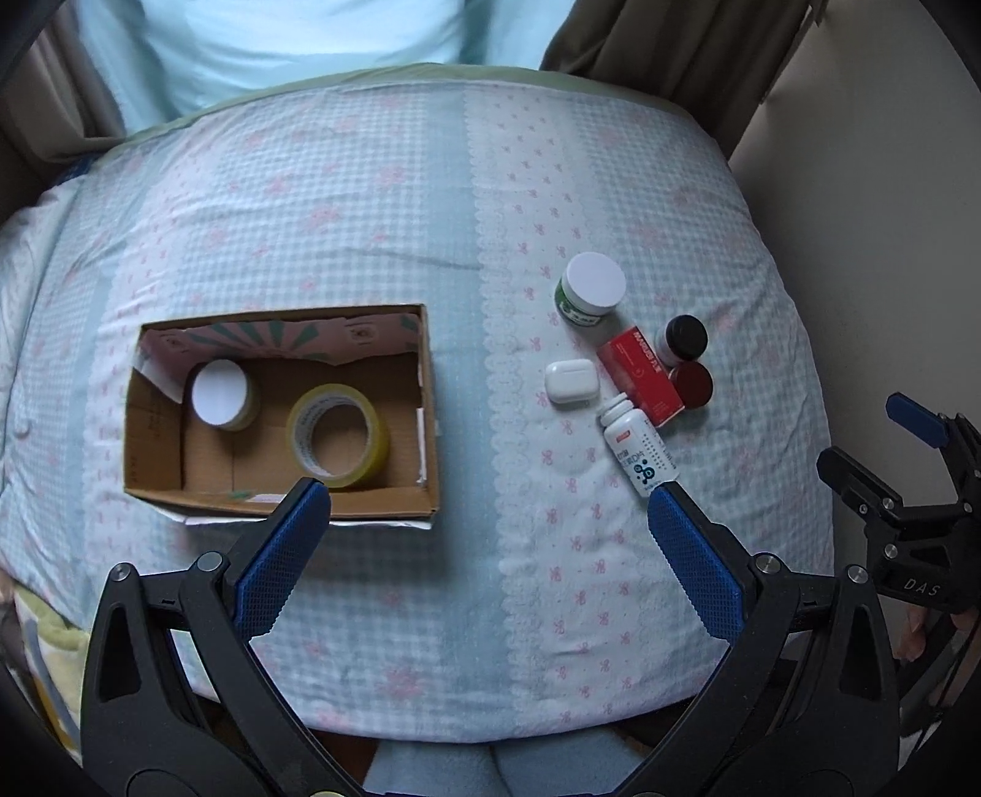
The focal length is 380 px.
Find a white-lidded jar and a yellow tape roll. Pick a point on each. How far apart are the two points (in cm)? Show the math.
White-lidded jar: pixel (590, 289), depth ≈ 37.4 cm
Yellow tape roll: pixel (314, 402), depth ≈ 33.0 cm
Offset in the image plane ≈ 29.2 cm
Depth offset = 37.4 - 33.0 = 4.4 cm
Straight-line distance = sqrt(offset in the image plane^2 + depth offset^2) = sqrt(29.2^2 + 4.4^2) = 29.5 cm
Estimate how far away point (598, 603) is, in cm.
32.6
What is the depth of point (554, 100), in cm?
52.9
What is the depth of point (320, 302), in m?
0.393
